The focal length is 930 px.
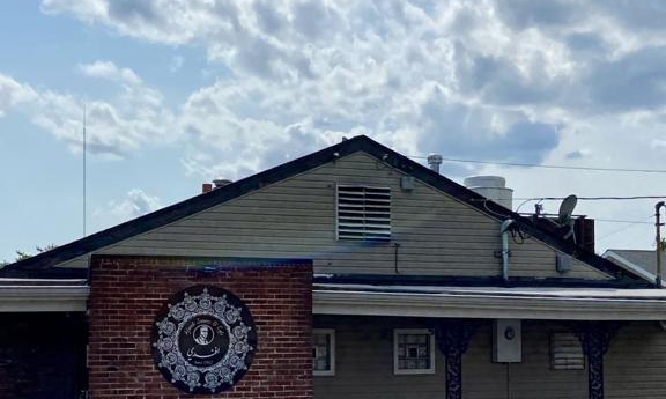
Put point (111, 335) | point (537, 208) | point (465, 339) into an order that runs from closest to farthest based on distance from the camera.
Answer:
point (111, 335) < point (465, 339) < point (537, 208)

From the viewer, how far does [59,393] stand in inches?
529

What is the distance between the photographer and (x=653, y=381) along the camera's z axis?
18.3m

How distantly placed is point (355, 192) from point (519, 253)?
12.1 ft

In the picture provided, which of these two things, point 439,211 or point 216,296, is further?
point 439,211

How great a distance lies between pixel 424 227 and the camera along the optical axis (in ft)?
58.4

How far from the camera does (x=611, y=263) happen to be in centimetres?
1958

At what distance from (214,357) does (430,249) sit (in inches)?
255

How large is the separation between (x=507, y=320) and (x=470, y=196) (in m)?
3.09

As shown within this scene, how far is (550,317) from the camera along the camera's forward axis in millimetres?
14915

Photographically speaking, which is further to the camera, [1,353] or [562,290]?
[562,290]

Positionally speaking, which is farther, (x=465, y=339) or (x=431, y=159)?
(x=431, y=159)

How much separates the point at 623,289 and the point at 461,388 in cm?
453

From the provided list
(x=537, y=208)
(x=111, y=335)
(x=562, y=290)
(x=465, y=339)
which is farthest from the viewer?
(x=537, y=208)

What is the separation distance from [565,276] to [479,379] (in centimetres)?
314

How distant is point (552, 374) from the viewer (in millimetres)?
17698

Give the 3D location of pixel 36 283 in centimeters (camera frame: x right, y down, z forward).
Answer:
(-408, 116, 1252)

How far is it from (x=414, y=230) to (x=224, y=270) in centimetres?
591

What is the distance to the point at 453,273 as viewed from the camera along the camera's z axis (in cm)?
1783

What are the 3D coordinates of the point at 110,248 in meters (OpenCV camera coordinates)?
(-3.74, 0.82, 15.34)

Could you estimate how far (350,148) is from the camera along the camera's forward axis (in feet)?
57.2

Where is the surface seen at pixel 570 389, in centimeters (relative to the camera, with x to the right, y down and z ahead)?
(452, 362, 1780)

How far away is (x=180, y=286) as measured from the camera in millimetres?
12371
